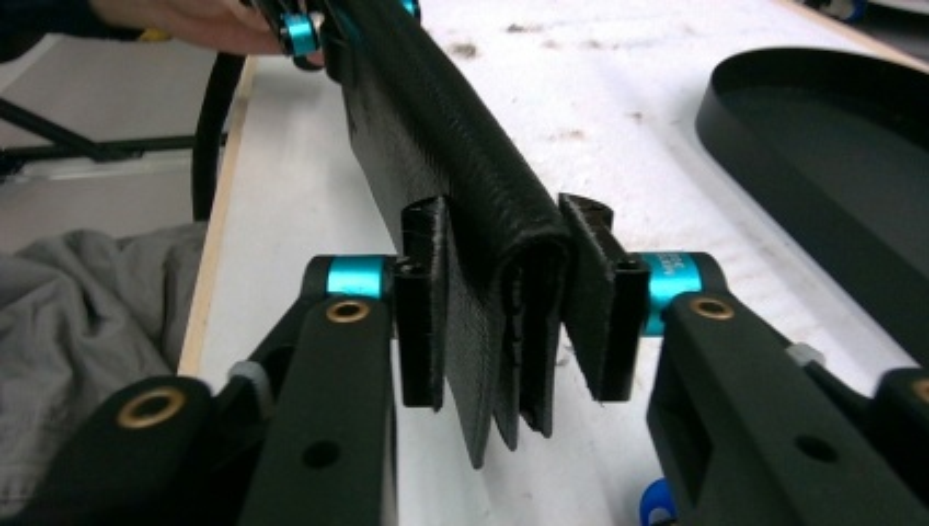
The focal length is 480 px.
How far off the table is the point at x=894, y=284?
0.020 metres
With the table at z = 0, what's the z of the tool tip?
0.074 metres
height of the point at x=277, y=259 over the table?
0.000 metres
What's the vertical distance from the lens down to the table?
0.161 metres
